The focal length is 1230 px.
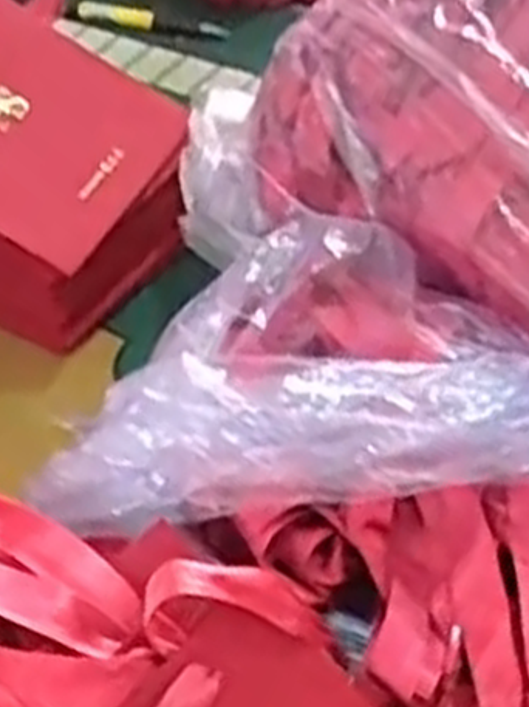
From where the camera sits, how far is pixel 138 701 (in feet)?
1.27

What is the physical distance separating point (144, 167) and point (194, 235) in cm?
4.6

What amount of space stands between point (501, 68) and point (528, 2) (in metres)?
0.04

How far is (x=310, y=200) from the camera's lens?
64.3 centimetres

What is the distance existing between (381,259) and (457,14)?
0.13 metres

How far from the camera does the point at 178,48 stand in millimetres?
888

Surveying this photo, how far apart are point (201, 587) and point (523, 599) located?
0.451ft

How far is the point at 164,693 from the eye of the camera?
39.2 centimetres

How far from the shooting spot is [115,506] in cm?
47.7

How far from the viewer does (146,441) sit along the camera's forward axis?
47.4 centimetres

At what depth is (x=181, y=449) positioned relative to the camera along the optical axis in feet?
1.56

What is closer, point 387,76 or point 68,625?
point 68,625

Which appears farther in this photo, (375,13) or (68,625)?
(375,13)

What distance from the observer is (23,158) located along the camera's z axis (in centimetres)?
67.3

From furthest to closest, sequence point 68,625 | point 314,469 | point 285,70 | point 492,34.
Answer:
point 285,70 > point 492,34 > point 314,469 > point 68,625

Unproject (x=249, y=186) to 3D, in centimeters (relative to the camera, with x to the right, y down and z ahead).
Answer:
(-0.7, -8.5, 66.5)

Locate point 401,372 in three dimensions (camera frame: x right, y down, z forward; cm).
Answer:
(5.4, 0.8, 49.3)

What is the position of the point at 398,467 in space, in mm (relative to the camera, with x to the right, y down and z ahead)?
(52, 44, 474)

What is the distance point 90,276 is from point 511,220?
22.0cm

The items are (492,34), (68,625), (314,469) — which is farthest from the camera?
(492,34)

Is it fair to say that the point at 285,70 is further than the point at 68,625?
Yes

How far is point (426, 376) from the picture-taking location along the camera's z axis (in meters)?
0.49

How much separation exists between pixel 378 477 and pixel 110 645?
12.4 centimetres
